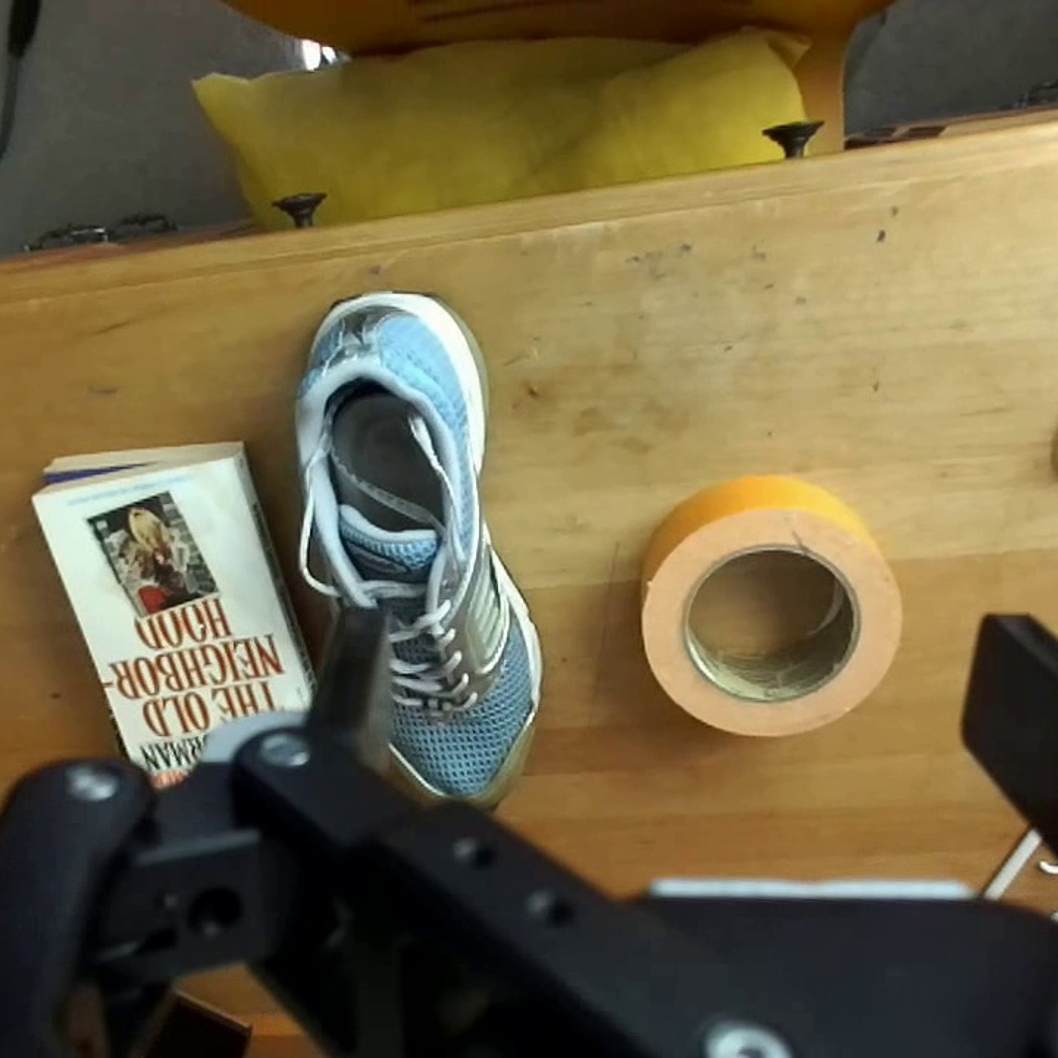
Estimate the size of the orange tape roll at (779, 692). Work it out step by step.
Real span ≈ 12.4 cm
Edges: (772, 476), (772, 735)
Span in pixels = 735 - 476 = 259 px
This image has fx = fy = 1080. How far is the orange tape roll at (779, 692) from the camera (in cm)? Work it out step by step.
Depth = focal length × real span / span in pixels = 1080 × 12.4 / 259 = 51.7 cm
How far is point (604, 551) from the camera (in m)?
0.549
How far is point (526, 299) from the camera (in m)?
0.510
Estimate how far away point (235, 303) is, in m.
0.527
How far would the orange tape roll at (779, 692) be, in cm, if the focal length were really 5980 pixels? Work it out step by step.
Depth = focal length × real span / span in pixels = 5980 × 12.4 / 259 = 286.3 cm
